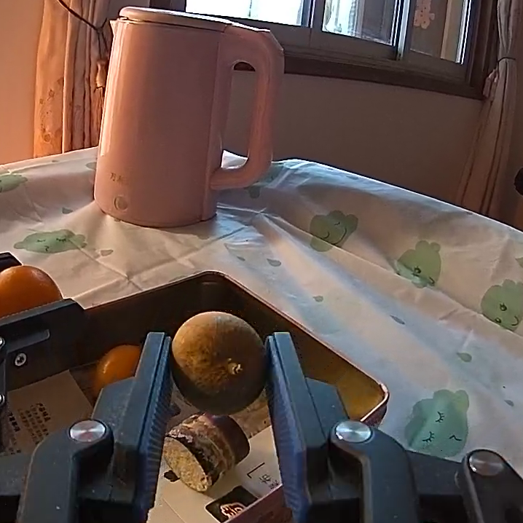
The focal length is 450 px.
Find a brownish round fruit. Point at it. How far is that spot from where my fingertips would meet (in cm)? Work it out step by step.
Where the fingertips would meet: pixel (218, 352), depth ≈ 12.9 cm
Brownish round fruit: pixel (218, 371), depth ≈ 10.4 cm
Forward = object depth - fingertip depth = 10.4 - 12.9 = -2.5 cm
Right of the fingertips ≈ 0.0 cm
Down from the fingertips ≈ -0.2 cm
Total distance = sqrt(forward^2 + right^2 + down^2) = sqrt((-2.5)^2 + 0.0^2 + (-0.2)^2) = 2.5 cm
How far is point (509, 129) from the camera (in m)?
1.93
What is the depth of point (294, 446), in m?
0.08
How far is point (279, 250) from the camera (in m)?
0.43
